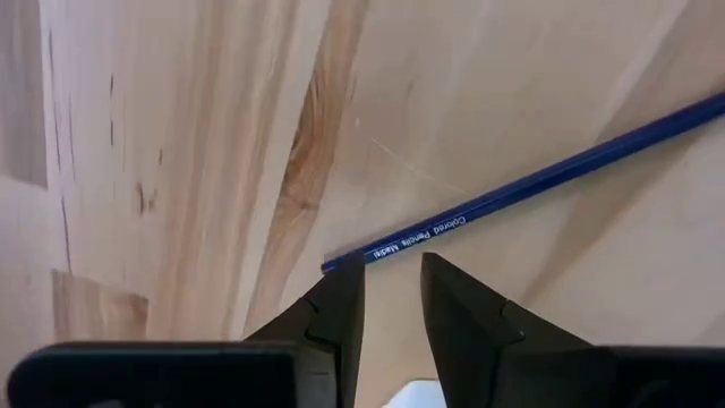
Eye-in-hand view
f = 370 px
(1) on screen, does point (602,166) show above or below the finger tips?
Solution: Point (602,166) appears above the finger tips in the frame.
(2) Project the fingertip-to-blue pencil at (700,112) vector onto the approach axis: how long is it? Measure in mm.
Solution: Estimated 18 millimetres.
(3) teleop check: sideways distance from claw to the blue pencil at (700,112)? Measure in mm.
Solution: Approximately 92 millimetres right.
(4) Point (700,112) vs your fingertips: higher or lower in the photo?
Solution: Point (700,112) is higher in the photo.
